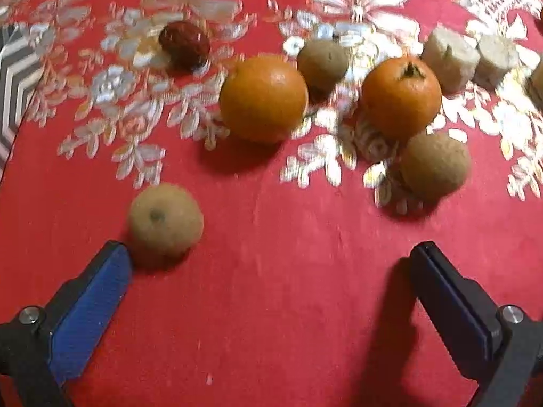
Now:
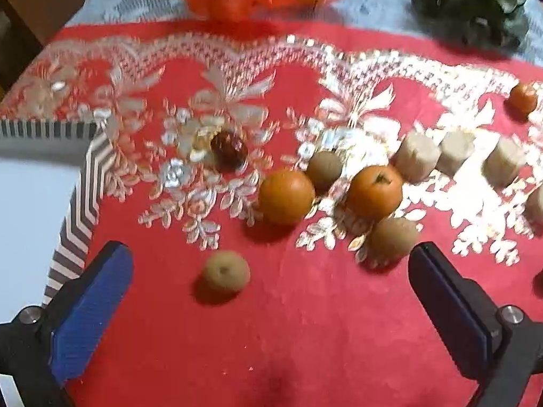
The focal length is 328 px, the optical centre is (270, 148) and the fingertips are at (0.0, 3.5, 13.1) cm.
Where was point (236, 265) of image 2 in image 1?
[178, 209]
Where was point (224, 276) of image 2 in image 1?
[157, 227]
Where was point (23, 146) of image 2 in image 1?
out of view
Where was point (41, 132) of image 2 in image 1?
out of view
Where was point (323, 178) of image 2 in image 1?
[320, 74]
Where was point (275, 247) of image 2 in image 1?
[247, 181]
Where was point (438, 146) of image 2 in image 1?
[475, 49]
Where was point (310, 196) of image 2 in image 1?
[301, 97]
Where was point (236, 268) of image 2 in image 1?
[178, 214]
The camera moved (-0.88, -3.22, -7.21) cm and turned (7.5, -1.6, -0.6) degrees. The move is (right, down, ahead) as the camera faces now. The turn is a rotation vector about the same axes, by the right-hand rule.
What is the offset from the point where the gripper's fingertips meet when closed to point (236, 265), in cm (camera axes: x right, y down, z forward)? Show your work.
Match in image 1: (178, 209)
Lens distortion: small
With the camera's turn undone = (178, 209) rotated by (-7.5, 1.6, 0.6) degrees = (184, 253)
Disparity in x = 184 − 236 = -52 px
Pixels from centre = 184 − 270 = -86 px
Depth = (focal length × move right − pixels from centre × move ahead) ÷ disparity = (328 × (-0.88) − (-86) × (-7.21)) ÷ (-52) = (-288.64 − 620.06) ÷ (-52) = -908.7 ÷ (-52) = 17.5 cm
Right of the camera ≈ -1.9 cm
Down from the camera ≈ 6.6 cm
Offset = (right, down, depth) − fingertips = (-1.9, 6.6, 17.5) − (0.0, 3.5, 13.1) = (-1.9, 3.1, 4.4) cm
Is that point where the fingertips would close? no
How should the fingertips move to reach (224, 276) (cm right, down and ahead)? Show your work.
Match in image 1: (157, 227)
Lens distortion: small
With the camera's turn undone = (157, 227) rotated by (-7.5, 1.6, 0.6) degrees = (162, 272)
Disparity in x = 162 − 224 = -62 px
Pixels from centre = 162 − 270 = -108 px
Depth = (focal length × move right − pixels from centre × move ahead) ÷ disparity = (328 × (-0.88) − (-108) × (-7.21)) ÷ (-62) = (-288.64 − 778.68) ÷ (-62) = -1067.32 ÷ (-62) = 17.2 cm
Right of the camera ≈ -2.6 cm
Down from the camera ≈ 7.2 cm
Offset = (right, down, depth) − fingertips = (-2.6, 7.2, 17.2) − (0.0, 3.5, 13.1) = (-2.6, 3.7, 4.1) cm
Is that point where the fingertips would close? no
